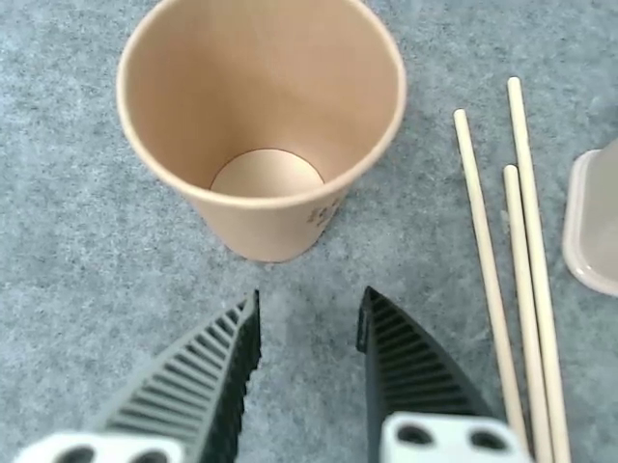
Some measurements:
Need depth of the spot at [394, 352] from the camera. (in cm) 11 cm
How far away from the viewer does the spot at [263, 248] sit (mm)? 155 mm
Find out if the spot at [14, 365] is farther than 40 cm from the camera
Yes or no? no
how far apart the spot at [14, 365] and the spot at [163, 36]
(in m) 0.14 m
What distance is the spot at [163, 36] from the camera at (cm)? 12 cm
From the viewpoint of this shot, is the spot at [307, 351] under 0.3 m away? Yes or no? yes
